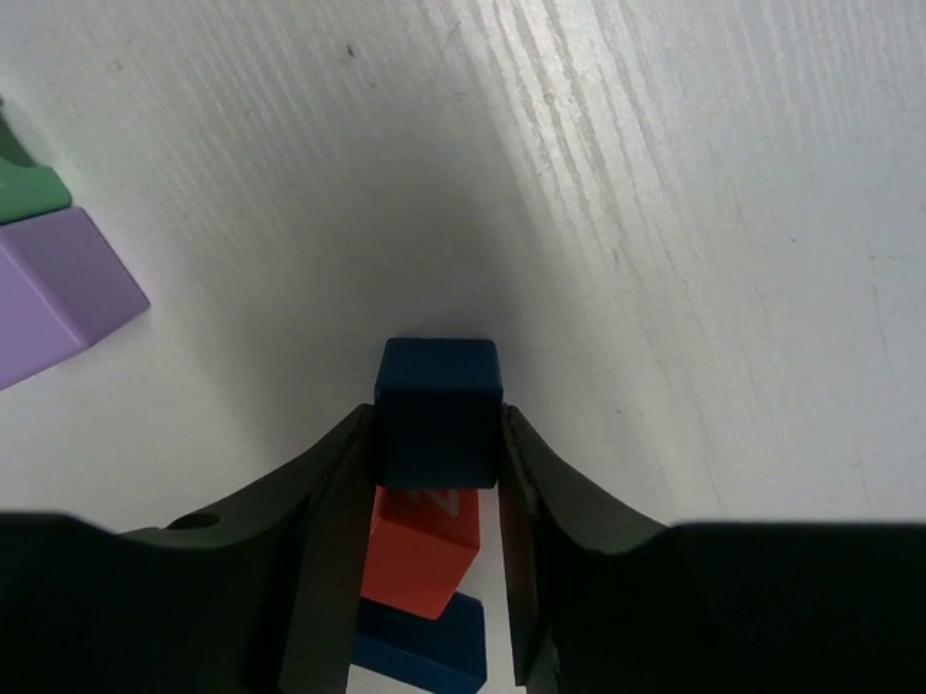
Q: Hey, how wide's the dark blue cube @ (x=439, y=386)? Use a full sentence.
A: The dark blue cube @ (x=439, y=386) measures 0.029 m across.
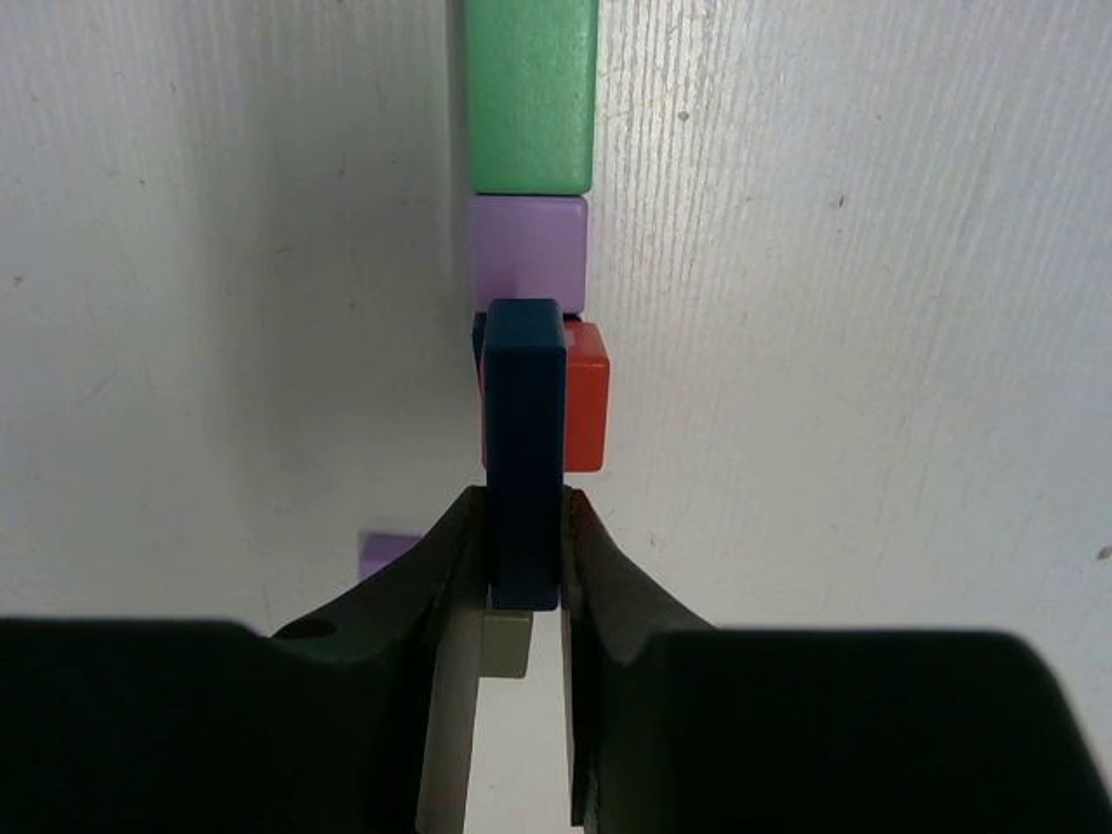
Q: Hey, how wide's the dark blue block @ (x=523, y=346)? Use a full sentence.
A: The dark blue block @ (x=523, y=346) measures 0.014 m across.
